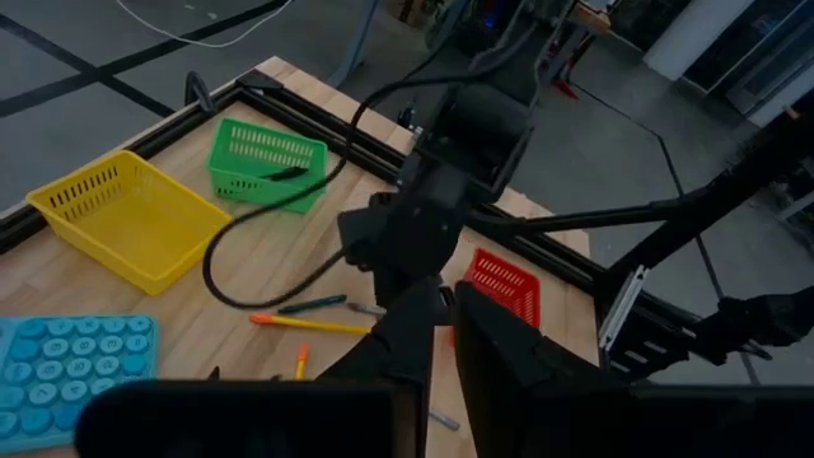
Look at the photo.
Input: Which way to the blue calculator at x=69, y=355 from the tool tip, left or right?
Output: left
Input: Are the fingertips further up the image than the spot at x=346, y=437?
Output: Yes
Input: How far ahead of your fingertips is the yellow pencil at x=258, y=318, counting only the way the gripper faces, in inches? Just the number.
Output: 11.9
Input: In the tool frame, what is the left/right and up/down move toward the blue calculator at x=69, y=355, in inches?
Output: left: 11.9; down: 6.4
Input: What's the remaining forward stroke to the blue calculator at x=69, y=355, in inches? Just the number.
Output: 7.6
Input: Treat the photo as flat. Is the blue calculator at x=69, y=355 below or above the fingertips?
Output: Below
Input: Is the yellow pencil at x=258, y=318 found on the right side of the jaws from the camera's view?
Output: No
